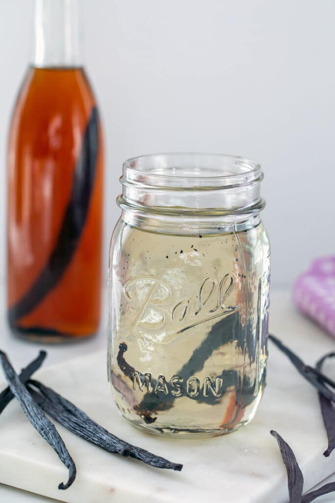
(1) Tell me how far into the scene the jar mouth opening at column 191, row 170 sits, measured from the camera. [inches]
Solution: 22.6 inches
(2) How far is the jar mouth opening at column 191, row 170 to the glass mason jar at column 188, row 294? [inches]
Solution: 3.5 inches
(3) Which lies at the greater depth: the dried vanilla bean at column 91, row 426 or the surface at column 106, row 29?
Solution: The surface at column 106, row 29
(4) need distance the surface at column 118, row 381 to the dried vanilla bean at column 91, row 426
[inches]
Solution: 1.0 inches
